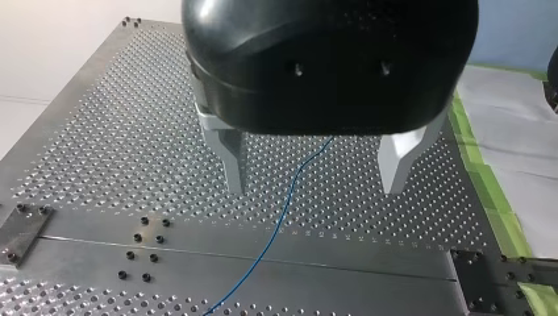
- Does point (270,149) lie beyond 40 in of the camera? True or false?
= False
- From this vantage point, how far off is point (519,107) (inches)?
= 37.9
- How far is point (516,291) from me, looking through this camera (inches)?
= 21.8
